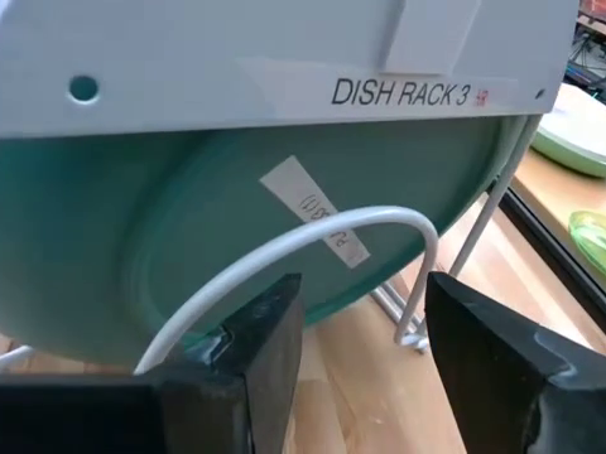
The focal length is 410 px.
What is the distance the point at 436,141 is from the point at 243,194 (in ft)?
0.250

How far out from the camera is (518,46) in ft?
0.395

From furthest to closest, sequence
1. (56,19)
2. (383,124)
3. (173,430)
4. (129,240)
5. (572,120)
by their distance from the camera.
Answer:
(572,120) → (383,124) → (129,240) → (56,19) → (173,430)

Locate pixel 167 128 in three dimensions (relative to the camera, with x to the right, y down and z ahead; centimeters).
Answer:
(-2.5, -1.8, 7.6)

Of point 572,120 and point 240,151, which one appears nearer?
point 240,151

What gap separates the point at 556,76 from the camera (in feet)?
0.469

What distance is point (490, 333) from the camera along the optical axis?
7.0 cm

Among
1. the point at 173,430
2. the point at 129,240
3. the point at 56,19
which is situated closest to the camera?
the point at 173,430

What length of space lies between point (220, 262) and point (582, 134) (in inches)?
32.43

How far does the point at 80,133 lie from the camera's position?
6.8 cm

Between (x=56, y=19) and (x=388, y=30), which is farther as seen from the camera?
(x=388, y=30)

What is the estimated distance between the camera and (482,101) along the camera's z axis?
0.125 m

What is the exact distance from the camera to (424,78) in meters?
0.105

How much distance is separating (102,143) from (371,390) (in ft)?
0.724

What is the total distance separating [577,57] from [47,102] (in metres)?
4.112

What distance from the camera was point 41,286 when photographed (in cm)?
10.4

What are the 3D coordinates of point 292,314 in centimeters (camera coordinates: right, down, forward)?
(-0.2, 1.9, 8.7)

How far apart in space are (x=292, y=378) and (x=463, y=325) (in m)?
0.039

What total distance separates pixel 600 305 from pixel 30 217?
0.456 m

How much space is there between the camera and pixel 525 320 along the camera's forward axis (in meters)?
0.072

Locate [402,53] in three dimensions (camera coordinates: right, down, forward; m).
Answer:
(0.023, -0.041, 0.094)

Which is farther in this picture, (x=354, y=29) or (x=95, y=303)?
(x=95, y=303)

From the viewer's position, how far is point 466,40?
0.348 ft
